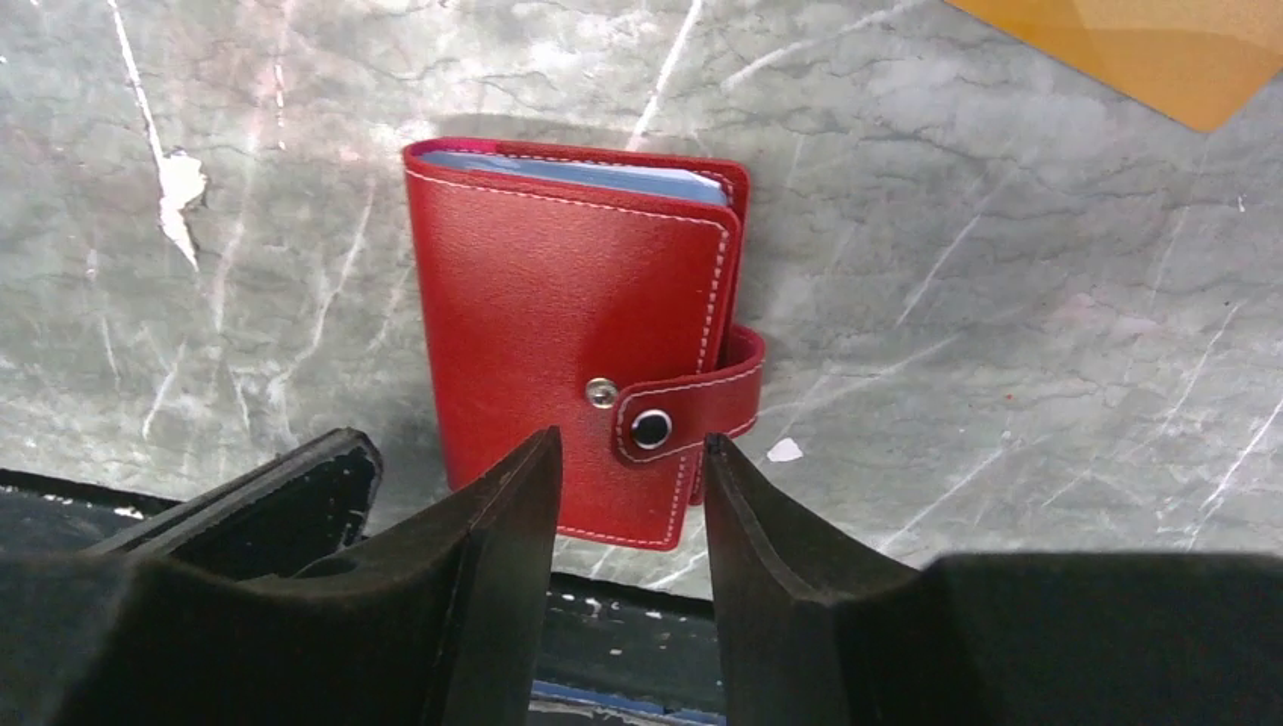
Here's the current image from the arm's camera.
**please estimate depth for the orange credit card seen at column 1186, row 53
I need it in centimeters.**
12.3 centimeters

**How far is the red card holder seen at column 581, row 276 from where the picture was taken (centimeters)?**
14.7 centimeters

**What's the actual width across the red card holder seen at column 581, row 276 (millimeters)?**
79 millimeters

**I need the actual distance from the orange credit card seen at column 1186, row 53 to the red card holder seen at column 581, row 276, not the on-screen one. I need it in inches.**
4.9 inches

